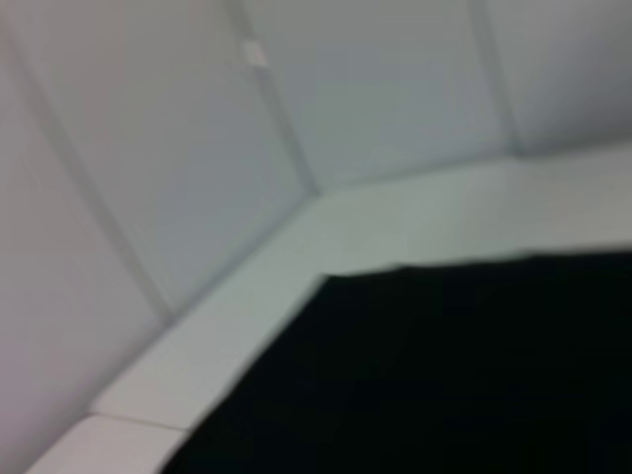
Operator: what is distance of point (301,16) to the camera
Use millimeters.
Robot: 953
Operator: How much is the distance from point (96,434) to point (147,164)? Use millimeters.
Robot: 390
Operator: the depth at point (147,164)? Use millimeters.
Robot: 908
Operator: Could you estimate how far point (127,121) is from the camera? Use millimeters.
Robot: 883
Operator: i need the depth for point (223,97)
Use millimeters.
Robot: 1003
Operator: In this picture, how far from the camera is point (96,434)? Use millimeters.
Robot: 738
